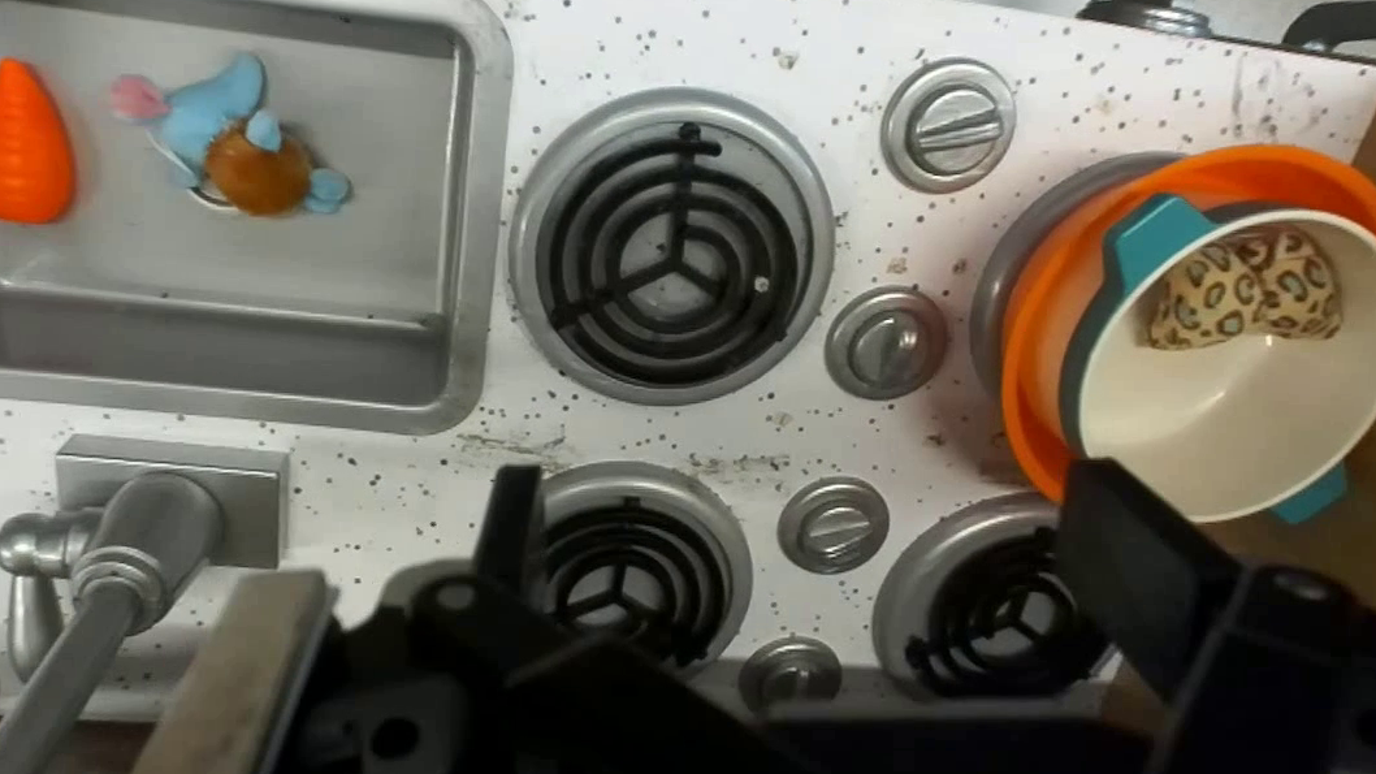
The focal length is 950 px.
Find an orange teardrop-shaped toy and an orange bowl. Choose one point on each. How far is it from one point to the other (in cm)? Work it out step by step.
Orange teardrop-shaped toy: pixel (20, 146), depth ≈ 43.9 cm
Orange bowl: pixel (1020, 407), depth ≈ 37.6 cm
Gap in the image plane ≈ 45.1 cm
Depth gap = 43.9 − 37.6 = 6.3 cm
Distance = √(gap in the image plane² + depth gap²) = √(45.1² + 6.3²) = 45.5 cm
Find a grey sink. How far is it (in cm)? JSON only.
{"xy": [203, 396], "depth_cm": 42.9}
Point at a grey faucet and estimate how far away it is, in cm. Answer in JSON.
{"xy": [161, 522], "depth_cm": 40.3}
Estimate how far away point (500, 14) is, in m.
0.38
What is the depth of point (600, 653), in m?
0.10
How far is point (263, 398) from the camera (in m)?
0.43
